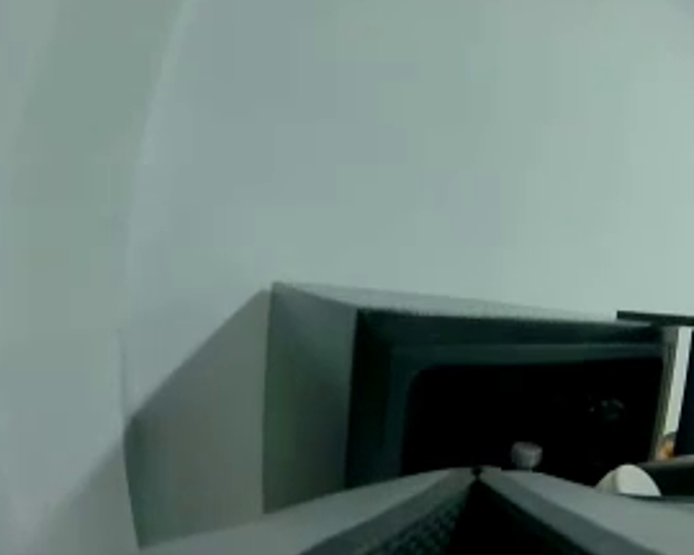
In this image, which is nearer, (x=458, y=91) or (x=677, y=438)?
(x=677, y=438)

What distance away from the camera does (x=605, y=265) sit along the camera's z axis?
75.8 centimetres

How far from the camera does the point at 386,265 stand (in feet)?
1.968

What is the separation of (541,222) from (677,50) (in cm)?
91.9

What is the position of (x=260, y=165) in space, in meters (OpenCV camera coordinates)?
(-0.119, -0.149, 0.534)

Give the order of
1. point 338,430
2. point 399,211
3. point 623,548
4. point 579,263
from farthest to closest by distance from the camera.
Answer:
point 579,263 > point 399,211 > point 338,430 > point 623,548

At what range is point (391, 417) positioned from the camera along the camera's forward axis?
218mm

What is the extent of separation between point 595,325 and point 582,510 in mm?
259

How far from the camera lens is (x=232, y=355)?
53.9cm

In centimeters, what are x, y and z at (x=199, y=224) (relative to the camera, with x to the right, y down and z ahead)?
(-19.2, -6.7, 51.6)

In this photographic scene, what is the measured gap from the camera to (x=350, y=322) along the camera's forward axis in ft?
0.713

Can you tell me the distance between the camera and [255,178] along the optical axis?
0.533m

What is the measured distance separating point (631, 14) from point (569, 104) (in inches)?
18.45

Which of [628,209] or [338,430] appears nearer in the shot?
[338,430]

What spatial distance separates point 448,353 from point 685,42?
1.471 m

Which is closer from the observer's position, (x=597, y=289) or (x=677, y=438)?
(x=677, y=438)

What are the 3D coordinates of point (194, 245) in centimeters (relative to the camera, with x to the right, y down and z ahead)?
(-19.8, -4.1, 51.5)

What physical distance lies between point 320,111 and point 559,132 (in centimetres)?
49.4

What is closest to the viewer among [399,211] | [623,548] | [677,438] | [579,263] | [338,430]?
[623,548]

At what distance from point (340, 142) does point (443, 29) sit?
29.0 cm

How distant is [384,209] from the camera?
0.591m

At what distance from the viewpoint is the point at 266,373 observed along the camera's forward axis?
54.6cm

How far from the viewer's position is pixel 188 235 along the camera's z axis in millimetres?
512
